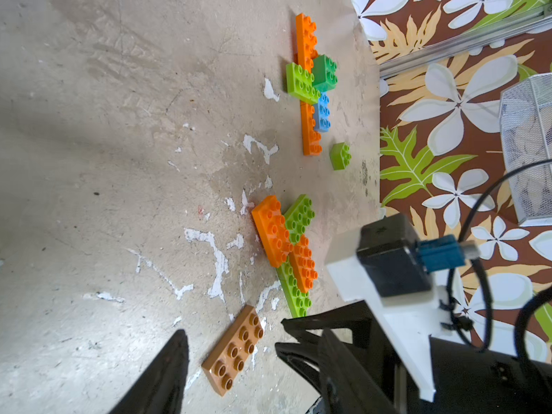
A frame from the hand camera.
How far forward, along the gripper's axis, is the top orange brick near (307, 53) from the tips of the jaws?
0.29 m.
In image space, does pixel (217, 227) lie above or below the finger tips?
Above.
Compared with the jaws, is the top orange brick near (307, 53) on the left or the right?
Right.
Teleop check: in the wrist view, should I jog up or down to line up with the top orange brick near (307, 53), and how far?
Up by 0.12 m.
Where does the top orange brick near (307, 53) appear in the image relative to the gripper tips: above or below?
Above.
